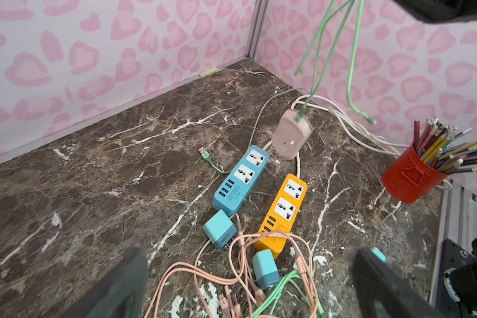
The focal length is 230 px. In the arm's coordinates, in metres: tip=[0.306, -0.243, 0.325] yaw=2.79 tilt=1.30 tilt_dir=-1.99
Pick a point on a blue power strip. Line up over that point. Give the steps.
Blue power strip: at (242, 178)
Spot straight below the gripper: below the picture
Error right in the picture ≈ 0.048 m
Error up in the picture ≈ 0.243 m
Picture right, in the arm's axes = (cos(yaw), sin(yaw)) = (cos(2.79), sin(2.79)) = (-0.939, 0.344)
Picture up, in the arm's axes = (-sin(yaw), cos(yaw)) = (-0.344, -0.939)
Move = error right × picture right + error up × picture up = 0.048 × (-0.939, 0.344) + 0.243 × (-0.344, -0.939) = (-0.129, -0.212) m
New position = tip + move = (0.306, -0.243) + (-0.129, -0.212) = (0.177, -0.455) m
Length of the move = √((-0.129)² + (-0.212)²) = 0.248 m
Lined up before the move (within 0.02 m)? 0.248 ≥ 0.02, so no
